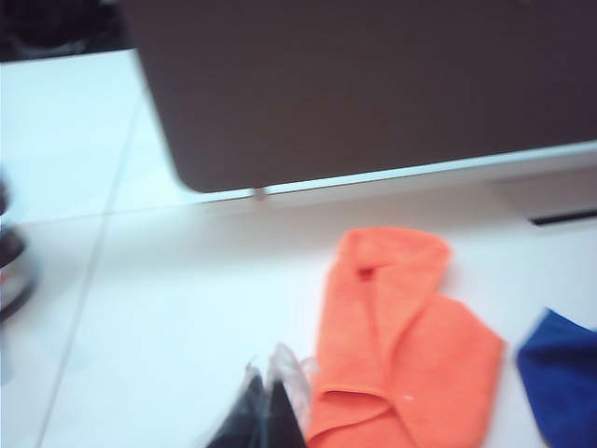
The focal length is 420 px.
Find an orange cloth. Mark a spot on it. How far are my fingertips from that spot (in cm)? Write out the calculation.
Where the fingertips would meet: pixel (264, 395), depth ≈ 9.5 cm
Orange cloth: pixel (402, 344), depth ≈ 36.9 cm
Ahead = object depth - fingertip depth = 36.9 - 9.5 = 27.4 cm
Right of the fingertips ≈ 9.3 cm
Down from the fingertips ≈ 6.6 cm
Distance = √(ahead² + right² + down²) = √(27.4² + 9.3² + 6.6²) = 29.7 cm
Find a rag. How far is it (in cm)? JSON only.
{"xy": [559, 373], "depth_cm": 35.5}
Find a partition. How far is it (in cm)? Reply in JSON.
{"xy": [373, 84], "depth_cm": 48.8}
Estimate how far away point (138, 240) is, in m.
0.52
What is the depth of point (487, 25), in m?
0.47
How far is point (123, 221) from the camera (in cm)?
54.5
